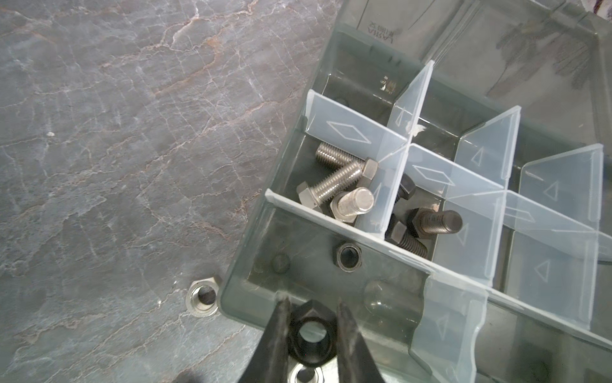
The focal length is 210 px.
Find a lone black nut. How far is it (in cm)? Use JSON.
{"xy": [348, 257], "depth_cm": 16.7}
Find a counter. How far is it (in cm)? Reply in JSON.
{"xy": [115, 166], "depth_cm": 16.5}
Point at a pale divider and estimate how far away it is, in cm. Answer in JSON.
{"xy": [351, 133], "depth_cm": 15.6}
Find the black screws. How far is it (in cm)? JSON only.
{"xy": [427, 222], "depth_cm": 16.5}
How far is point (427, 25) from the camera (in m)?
0.229
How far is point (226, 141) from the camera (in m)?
0.180
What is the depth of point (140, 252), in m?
0.158
